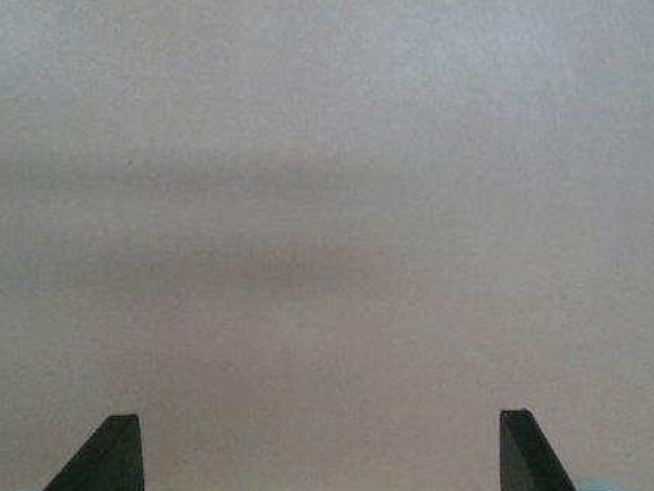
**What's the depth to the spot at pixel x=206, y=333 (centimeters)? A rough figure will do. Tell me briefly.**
I'd estimate 68 cm.

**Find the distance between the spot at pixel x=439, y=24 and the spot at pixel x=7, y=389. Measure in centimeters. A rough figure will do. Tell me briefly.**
I get 61 cm.

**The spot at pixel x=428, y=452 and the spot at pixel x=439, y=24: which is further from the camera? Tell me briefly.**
My answer is the spot at pixel x=428, y=452.

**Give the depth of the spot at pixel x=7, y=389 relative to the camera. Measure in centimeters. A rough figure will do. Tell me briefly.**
Maybe 71 cm.

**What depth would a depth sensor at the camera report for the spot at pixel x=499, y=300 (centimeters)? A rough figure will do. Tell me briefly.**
That's 64 cm.

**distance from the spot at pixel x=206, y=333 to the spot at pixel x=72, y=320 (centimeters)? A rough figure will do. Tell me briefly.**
It's about 15 cm.

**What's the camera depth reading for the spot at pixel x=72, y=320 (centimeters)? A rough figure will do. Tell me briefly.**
It's about 68 cm away.

